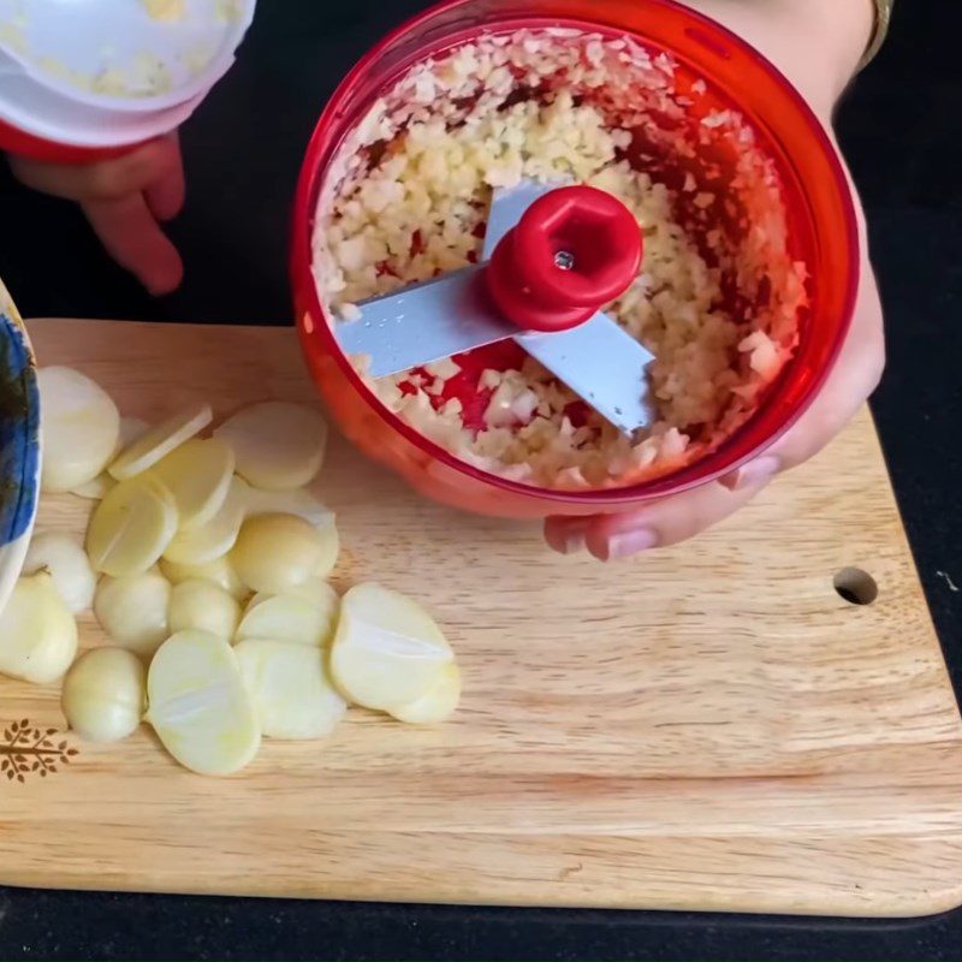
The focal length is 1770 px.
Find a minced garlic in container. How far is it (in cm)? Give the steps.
Location: (592, 141)
Opposite edges: (375, 105), (765, 386)
Apparent size = √((765 - 375)² + (386 - 105)²) = 481 px
Real size ≈ 10.0 cm
Depth = focal length × real size / apparent size = 1770 × 10.0 / 481 = 36.8 cm
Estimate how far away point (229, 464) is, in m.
0.38
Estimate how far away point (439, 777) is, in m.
0.36
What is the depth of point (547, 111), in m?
0.38
